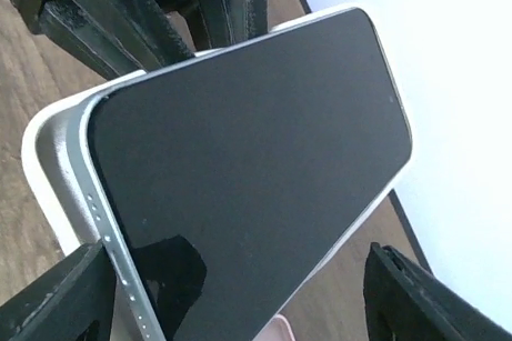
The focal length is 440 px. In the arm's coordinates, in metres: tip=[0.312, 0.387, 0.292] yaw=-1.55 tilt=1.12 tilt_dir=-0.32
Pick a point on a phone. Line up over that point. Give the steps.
Phone: pixel (226, 168)
Spot straight below the gripper: (224, 280)
Error right in the picture ≈ -0.004 m
Error up in the picture ≈ 0.026 m
Picture right, in the arm's axes = (cos(yaw), sin(yaw)) = (cos(-1.55), sin(-1.55)) = (0.021, -1.000)
Picture up, in the arm's axes = (-sin(yaw), cos(yaw)) = (1.000, 0.021)
Move = error right · picture right + error up · picture up = -0.004 · (0.021, -1.000) + 0.026 · (1.000, 0.021) = (0.026, 0.005) m
Goal = tip + move = (0.312, 0.387) + (0.026, 0.005) = (0.338, 0.392) m
Length of the move = √(0.026² + 0.005²) = 0.026 m
Lined up before moving (within 0.02 m)? 0.026 ≥ 0.02, so no
